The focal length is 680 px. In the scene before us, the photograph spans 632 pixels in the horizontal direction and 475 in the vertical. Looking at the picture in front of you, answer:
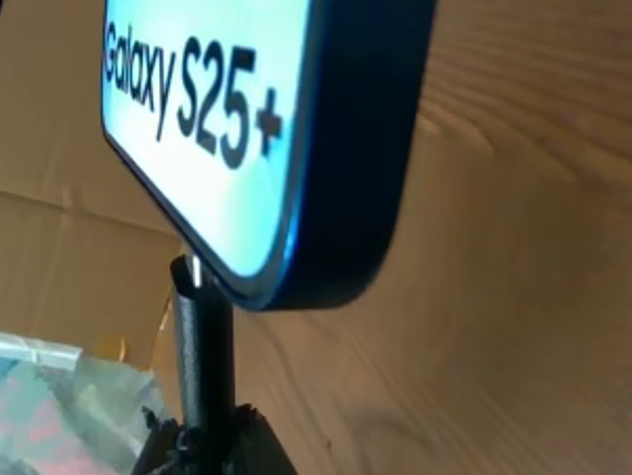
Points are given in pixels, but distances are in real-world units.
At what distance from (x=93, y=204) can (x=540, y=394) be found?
66.3cm

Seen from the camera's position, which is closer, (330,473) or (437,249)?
(437,249)

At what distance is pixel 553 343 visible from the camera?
0.390 metres

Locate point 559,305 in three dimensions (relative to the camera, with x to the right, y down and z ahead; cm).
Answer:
(12.7, 3.6, 39.4)

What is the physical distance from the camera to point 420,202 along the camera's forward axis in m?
0.519

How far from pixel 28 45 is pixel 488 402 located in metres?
0.678

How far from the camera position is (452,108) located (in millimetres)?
514

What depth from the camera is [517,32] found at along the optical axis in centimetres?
47.4

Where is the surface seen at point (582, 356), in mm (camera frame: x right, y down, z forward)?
(131, 59, 373)

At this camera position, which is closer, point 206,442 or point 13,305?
point 206,442

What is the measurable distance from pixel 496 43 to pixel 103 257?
0.619m

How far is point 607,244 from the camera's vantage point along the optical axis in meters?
0.376

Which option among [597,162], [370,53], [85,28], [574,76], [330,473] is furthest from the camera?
[85,28]

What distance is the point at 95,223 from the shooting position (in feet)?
2.948

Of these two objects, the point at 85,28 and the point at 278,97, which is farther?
the point at 85,28

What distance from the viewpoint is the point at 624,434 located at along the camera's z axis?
0.344 meters

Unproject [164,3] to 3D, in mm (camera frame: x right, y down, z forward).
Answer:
(-15, -24, 67)

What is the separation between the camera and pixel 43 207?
862 mm

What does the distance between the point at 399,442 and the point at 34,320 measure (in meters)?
0.619

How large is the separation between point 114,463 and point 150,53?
3.495 feet

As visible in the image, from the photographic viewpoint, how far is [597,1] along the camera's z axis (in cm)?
42.0

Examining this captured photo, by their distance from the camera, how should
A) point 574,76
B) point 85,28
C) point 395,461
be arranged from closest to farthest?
1. point 574,76
2. point 395,461
3. point 85,28

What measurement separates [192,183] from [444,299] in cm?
42.8
